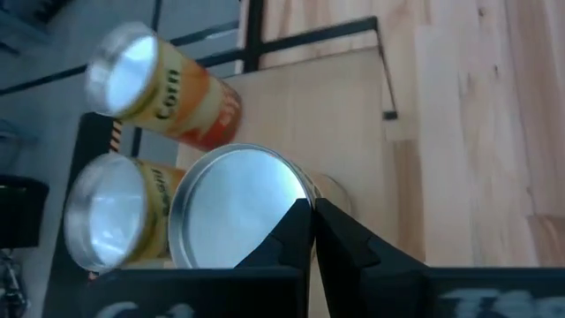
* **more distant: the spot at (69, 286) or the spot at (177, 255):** spot at (69, 286)
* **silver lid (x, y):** (236, 205)
